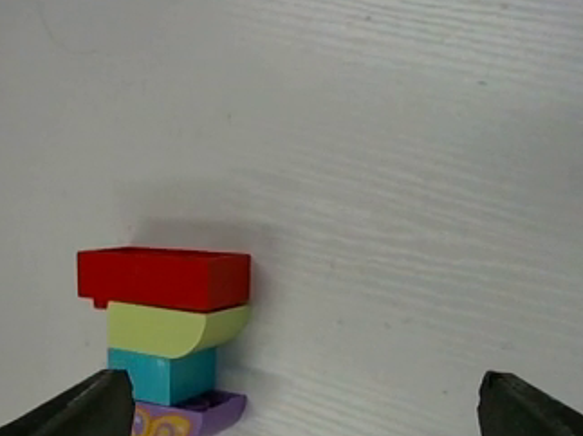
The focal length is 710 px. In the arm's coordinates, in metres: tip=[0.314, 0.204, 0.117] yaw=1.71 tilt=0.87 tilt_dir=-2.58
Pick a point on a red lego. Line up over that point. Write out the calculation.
Red lego: at (177, 280)
Where the gripper would land: (451, 318)
Gap right in the image ≈ -0.095 m
Gap up in the image ≈ 0.014 m
Image right, in the arm's axes = (cos(yaw), sin(yaw)) = (cos(1.71), sin(1.71)) = (-0.139, 0.990)
Image up, in the arm's axes = (-sin(yaw), cos(yaw)) = (-0.990, -0.139)
Move = gap right · image right + gap up · image up = -0.095 · (-0.139, 0.990) + 0.014 · (-0.990, -0.139) = (-0.001, -0.096) m
Goal = tip + move = (0.314, 0.204) + (-0.001, -0.096) = (0.313, 0.108) m
Distance to move = √((-0.001)² + (-0.096)²) = 0.096 m
Lined up before moving (within 0.02 m)? 0.096 ≥ 0.02, so no
